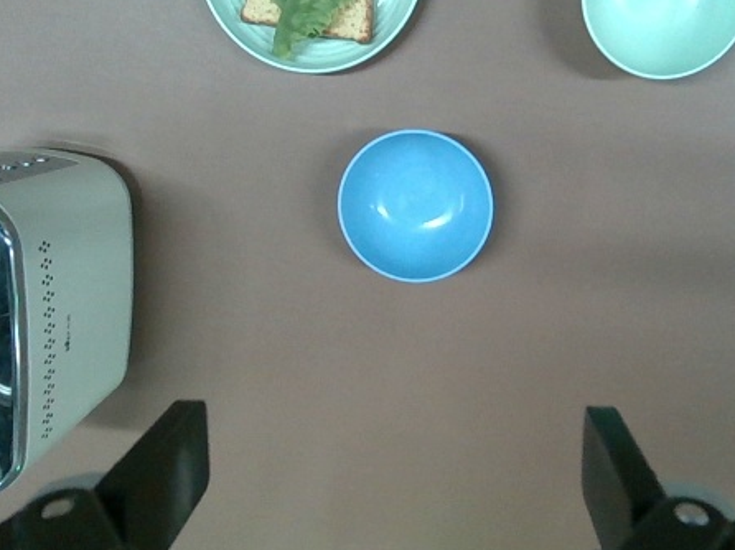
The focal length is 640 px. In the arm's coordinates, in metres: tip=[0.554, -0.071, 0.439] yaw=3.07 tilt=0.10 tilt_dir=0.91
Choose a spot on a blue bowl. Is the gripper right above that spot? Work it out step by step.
Blue bowl: pixel (416, 201)
Spot straight below the gripper: (450, 190)
Offset right in the image ≈ -0.032 m
Offset up in the image ≈ -0.011 m
Image right, in the arm's axes = (cos(yaw), sin(yaw)) = (cos(3.07), sin(3.07)) = (-0.997, 0.072)
Image up, in the arm's axes = (-sin(yaw), cos(yaw)) = (-0.072, -0.997)
Move = offset right * image right + offset up * image up = -0.032 * (-0.997, 0.072) + (-0.011) * (-0.072, -0.997) = (0.033, 0.009) m
Goal = tip + move = (0.554, -0.071) + (0.033, 0.009) = (0.587, -0.062) m
Length of the move = sqrt(0.033^2 + 0.009^2) = 0.034 m
Lined up (within 0.02 m)? 0.034 >= 0.02, so no
